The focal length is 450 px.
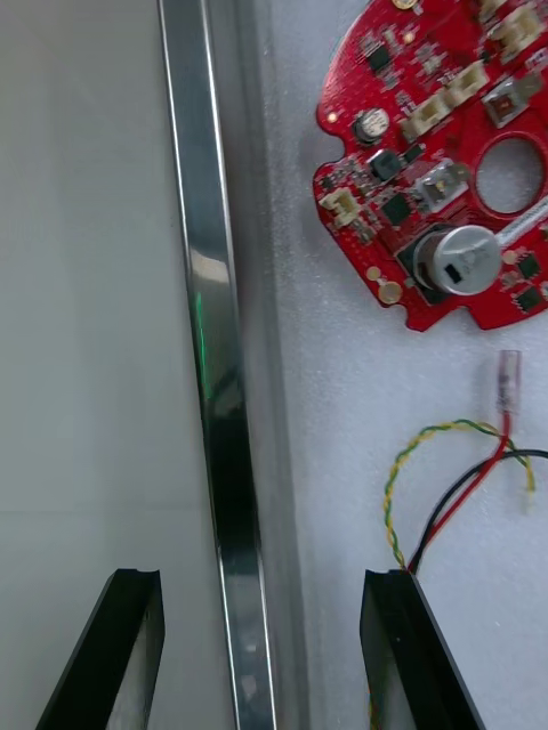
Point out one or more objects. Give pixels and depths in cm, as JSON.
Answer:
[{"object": "circuit board", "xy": [445, 171], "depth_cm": 11.5}]

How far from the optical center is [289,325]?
0.132 m

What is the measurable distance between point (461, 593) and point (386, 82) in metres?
0.149

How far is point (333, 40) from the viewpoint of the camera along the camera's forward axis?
0.387 feet

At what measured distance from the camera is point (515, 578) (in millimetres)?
139

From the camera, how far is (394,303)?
0.400 ft

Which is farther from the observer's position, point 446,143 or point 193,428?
point 193,428

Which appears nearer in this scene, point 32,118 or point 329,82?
point 329,82

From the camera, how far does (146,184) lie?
0.133 m

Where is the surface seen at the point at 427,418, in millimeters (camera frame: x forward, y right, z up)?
(134, 49, -16)

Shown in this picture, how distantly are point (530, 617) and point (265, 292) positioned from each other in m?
0.131

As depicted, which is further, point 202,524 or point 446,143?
point 202,524

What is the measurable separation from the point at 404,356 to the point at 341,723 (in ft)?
0.406

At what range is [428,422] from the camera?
135 mm

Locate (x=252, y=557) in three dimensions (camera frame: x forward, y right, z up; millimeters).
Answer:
(116, -3, -50)

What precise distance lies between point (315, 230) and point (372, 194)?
0.064 feet

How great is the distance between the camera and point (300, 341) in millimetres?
133

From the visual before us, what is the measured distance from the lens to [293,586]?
0.465 feet
